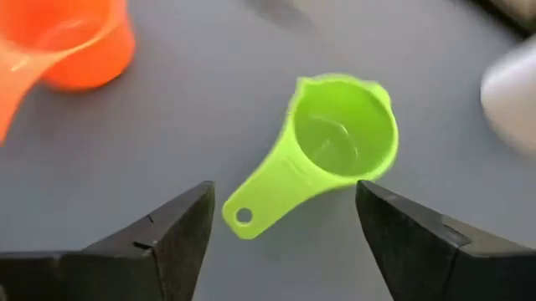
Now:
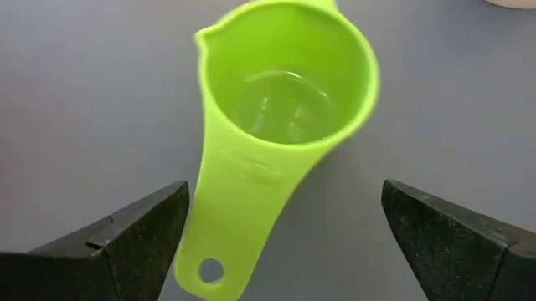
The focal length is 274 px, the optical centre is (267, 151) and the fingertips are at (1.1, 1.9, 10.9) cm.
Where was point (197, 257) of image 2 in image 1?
[238, 205]
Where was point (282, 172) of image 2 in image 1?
[311, 183]
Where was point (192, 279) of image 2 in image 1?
[231, 217]
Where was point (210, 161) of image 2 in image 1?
[275, 157]
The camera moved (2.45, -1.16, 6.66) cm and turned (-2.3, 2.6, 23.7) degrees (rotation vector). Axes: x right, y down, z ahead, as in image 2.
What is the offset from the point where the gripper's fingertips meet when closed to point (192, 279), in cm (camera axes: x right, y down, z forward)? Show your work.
Same point in image 1: (231, 217)
Lens distortion: small
Without the rotation = (231, 217) rotated by (2.3, -2.6, -23.7) degrees = (246, 217)
Parallax in y = 217 - 279 = -62 px
Pixels from centre = 217 - 151 = 66 px
Depth = (focal length × move down - pixels from centre × move ahead) / parallax = (274 × (-1.16) - 66 × 6.66) / (-62) = (-317.84 - 439.56) / (-62) = -757.4 / (-62) = 12.2 cm
Right of the camera = (x - centre x) × depth / focal length = (192 - 267) × 12.2 / 274 = -3.3 cm
Down from the camera = (y - centre y) × depth / focal length = (279 - 151) × 12.2 / 274 = 5.7 cm
Offset = (right, down, depth) - fingertips = (-3.3, 5.7, 12.2) - (1.1, 1.9, 10.9) = (-4.4, 3.8, 1.3) cm
Would the fingertips close on that exact spot? no
